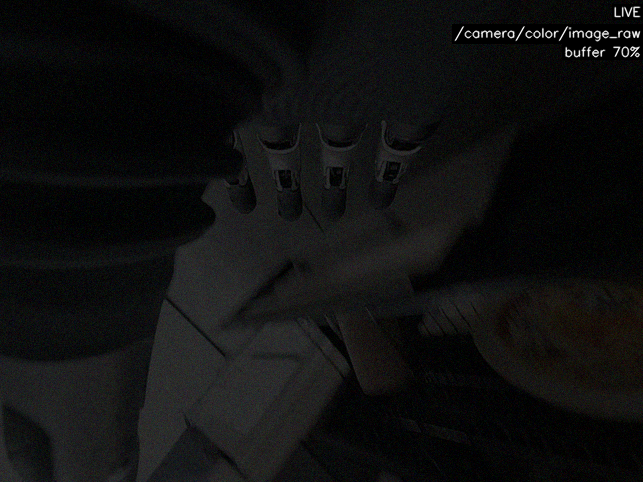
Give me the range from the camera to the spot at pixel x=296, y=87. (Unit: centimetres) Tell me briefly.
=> Looks like 7.2cm.
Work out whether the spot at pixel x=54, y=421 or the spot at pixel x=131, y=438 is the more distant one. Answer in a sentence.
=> The farther one is the spot at pixel x=131, y=438.
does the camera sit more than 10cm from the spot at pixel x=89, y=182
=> no
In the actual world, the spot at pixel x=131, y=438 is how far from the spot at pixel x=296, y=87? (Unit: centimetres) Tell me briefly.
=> ~11.0cm
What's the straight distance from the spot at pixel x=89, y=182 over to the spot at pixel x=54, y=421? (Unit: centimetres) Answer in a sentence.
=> That's roughly 6.2cm.
